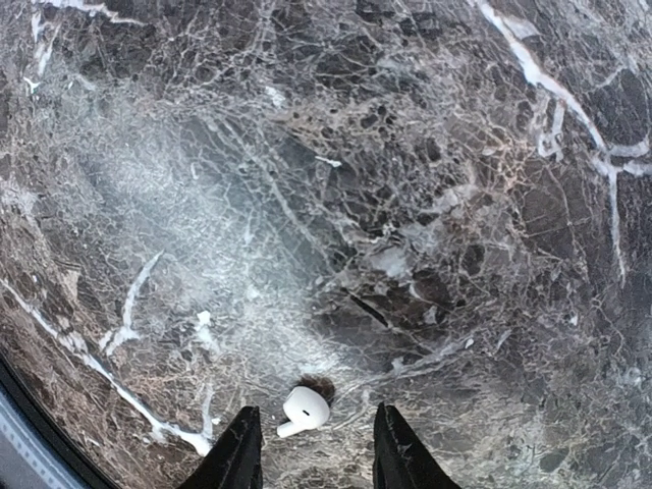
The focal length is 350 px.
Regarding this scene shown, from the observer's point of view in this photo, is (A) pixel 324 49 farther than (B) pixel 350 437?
No

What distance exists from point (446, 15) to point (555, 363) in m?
0.136

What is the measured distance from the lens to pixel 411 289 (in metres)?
0.117

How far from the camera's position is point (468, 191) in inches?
4.19

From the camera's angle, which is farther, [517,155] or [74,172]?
[74,172]

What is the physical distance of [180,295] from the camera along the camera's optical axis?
0.134m

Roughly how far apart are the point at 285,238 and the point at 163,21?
0.101 metres

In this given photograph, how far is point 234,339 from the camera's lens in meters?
0.133

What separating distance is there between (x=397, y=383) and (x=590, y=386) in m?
0.089

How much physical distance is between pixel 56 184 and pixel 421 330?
0.575 ft

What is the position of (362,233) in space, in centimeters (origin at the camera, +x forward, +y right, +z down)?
(11.6, 1.5, -0.4)

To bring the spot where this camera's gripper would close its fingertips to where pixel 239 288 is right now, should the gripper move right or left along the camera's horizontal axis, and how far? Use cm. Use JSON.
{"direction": "left", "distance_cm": 2.9}

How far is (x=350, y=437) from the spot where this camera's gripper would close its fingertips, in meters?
0.053

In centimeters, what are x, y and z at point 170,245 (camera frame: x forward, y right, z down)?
(13.0, -5.7, 0.0)

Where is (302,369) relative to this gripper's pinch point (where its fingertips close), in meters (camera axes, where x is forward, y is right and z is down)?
(0.037, -0.006, -0.004)

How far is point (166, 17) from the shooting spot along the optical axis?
0.111 m

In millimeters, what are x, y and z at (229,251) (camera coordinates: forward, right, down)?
(126, -32, 2)

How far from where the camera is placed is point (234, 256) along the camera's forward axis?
126 mm

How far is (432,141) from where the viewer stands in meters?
0.105

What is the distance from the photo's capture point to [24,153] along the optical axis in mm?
137

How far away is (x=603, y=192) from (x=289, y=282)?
12.2 cm

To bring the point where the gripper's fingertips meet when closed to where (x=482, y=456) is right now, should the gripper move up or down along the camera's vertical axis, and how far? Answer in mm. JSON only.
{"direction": "down", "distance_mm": 44}

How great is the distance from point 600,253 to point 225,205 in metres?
0.141

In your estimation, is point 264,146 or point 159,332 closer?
point 264,146

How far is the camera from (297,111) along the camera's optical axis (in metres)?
0.111
